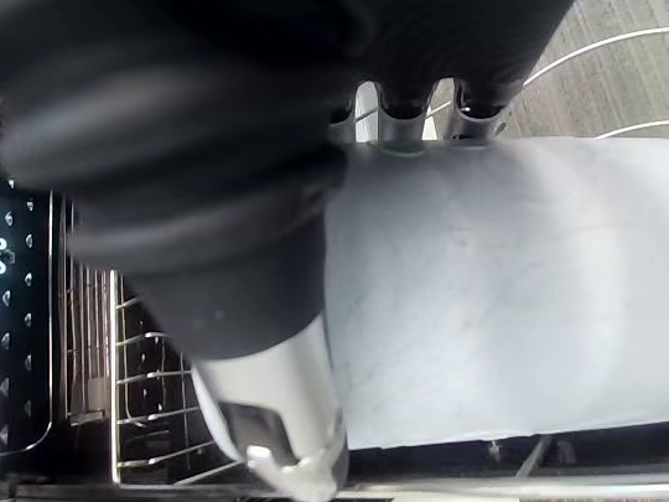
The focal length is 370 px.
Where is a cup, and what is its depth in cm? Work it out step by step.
Position in the image: (535, 295)
Edges: (537, 139), (549, 433)
Size in pixels = sqrt((549 - 537)^2 + (433 - 139)^2) = 294 px
Real size ≈ 7.7 cm
Depth = focal length * real size / size in pixels = 370 * 7.7 / 294 = 9.7 cm
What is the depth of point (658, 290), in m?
0.096
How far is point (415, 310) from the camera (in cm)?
9.2
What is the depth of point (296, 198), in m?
0.055
